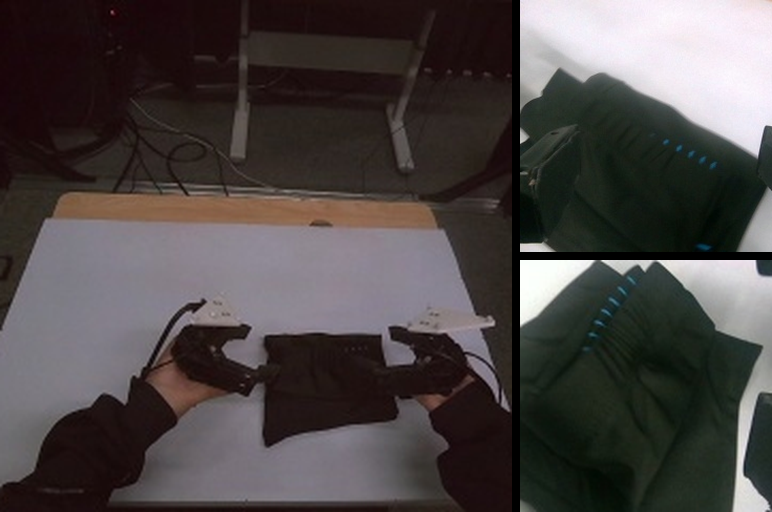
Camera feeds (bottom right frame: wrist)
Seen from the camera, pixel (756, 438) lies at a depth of 0.10 metres.
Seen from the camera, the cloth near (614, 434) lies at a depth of 0.21 metres.
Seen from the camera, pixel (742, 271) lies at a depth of 0.40 metres.
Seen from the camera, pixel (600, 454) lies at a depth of 0.19 metres.
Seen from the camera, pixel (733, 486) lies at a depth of 0.23 metres.
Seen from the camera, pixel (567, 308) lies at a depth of 0.27 metres.
